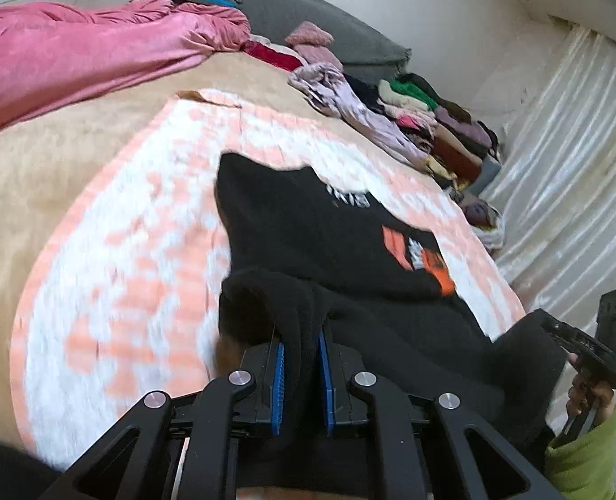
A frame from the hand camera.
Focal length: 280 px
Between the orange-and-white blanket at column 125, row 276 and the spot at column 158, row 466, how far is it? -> Roughly 18 centimetres.
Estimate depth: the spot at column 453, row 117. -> Roughly 170 centimetres.
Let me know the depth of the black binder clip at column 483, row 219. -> Not in frame.
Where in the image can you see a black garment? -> column 327, row 240
